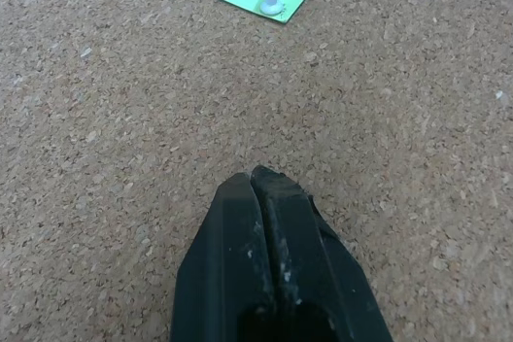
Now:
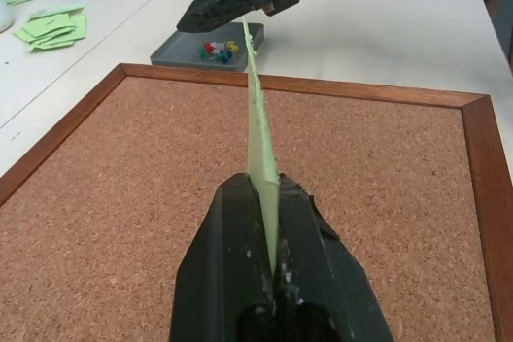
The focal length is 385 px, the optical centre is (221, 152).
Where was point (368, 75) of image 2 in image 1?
out of view
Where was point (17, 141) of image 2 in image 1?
out of view
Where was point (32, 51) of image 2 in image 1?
out of view
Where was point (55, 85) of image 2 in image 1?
out of view
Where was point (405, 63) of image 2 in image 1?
out of view
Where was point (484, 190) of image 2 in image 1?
out of view
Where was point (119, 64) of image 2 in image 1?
out of view
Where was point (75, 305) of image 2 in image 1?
out of view
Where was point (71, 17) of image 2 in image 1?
out of view
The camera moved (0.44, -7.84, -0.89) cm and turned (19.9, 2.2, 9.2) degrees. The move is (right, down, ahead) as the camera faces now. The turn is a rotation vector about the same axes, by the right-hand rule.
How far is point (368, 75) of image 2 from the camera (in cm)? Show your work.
Match in image 1: out of view, so can't triangulate
Estimated depth ≈ 32.0 cm
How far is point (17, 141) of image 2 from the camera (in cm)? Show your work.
Match in image 1: out of view, so can't triangulate
Estimated depth ≈ 30.9 cm
